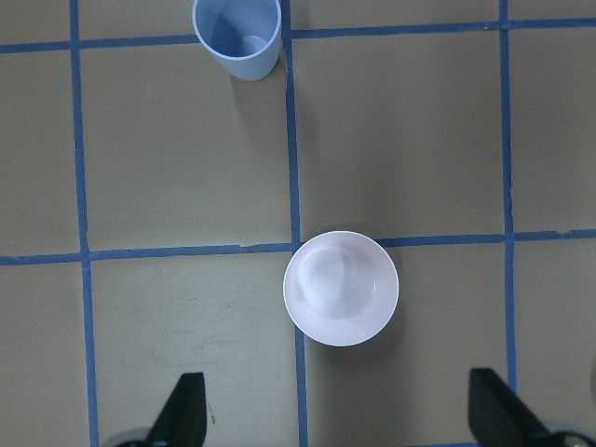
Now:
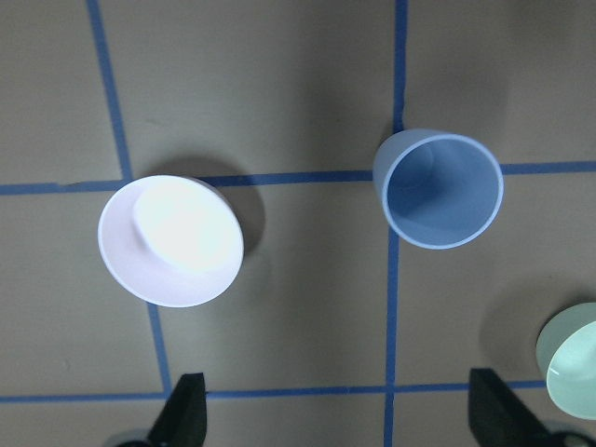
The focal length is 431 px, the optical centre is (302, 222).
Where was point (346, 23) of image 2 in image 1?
[466, 127]
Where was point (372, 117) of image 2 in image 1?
[488, 193]
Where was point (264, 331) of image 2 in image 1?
[399, 381]
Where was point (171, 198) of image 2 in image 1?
[328, 258]
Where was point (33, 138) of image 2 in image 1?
[225, 210]
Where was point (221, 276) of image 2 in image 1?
[370, 322]
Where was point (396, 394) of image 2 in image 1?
out of view
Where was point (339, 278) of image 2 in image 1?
[466, 329]
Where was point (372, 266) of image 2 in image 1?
[495, 318]
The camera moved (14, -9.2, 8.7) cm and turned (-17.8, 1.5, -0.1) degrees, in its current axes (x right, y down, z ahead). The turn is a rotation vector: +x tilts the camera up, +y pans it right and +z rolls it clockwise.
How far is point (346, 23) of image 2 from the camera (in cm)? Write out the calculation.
In image 1: (466, 127)
Lens distortion: small
Corrected for the turn = (466, 127) rotated by (17.8, -1.5, 0.1) degrees = (474, -27)
Parallax in x = 474 - 346 = 128 px
Pixels from centre = 474 - 302 = 172 px
Depth = (focal length * move right - pixels from centre * move ahead) / parallax = (431 * 14 - 172 * 8.7) / 128 = (6034 - 1496.4) / 128 = 4537.6 / 128 = 35.5 cm
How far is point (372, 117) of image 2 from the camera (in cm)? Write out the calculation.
In image 1: (488, 193)
Lens distortion: small
Corrected for the turn = (488, 193) rotated by (17.8, -1.5, 0.1) degrees = (488, 52)
Parallax in x = 488 - 372 = 116 px
Pixels from centre = 488 - 302 = 186 px
Depth = (focal length * move right - pixels from centre * move ahead) / parallax = (431 * 14 - 186 * 8.7) / 116 = (6034 - 1618.2) / 116 = 4415.8 / 116 = 38.1 cm
